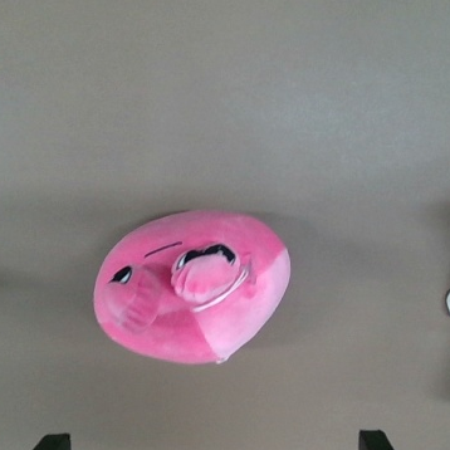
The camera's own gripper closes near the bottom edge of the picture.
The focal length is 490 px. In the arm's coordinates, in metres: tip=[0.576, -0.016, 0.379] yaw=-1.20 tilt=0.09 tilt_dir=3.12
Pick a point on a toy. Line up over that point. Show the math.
Toy: pixel (190, 285)
Spot straight below the gripper: (241, 278)
Gap right in the picture ~ -0.035 m
Gap up in the picture ~ 0.007 m
Picture right, in the arm's axes = (cos(yaw), sin(yaw)) = (cos(-1.20), sin(-1.20)) = (0.362, -0.932)
Picture up, in the arm's axes = (-sin(yaw), cos(yaw)) = (0.932, 0.362)
Move = gap right * picture right + gap up * picture up = -0.035 * (0.362, -0.932) + 0.007 * (0.932, 0.362) = (-0.006, 0.035) m
New position = tip + move = (0.576, -0.016) + (-0.006, 0.035) = (0.570, 0.019) m
Distance to move = sqrt((-0.006)**2 + 0.035**2) = 0.036 m
Already lined up (within 0.02 m)? 0.036 >= 0.02, so no
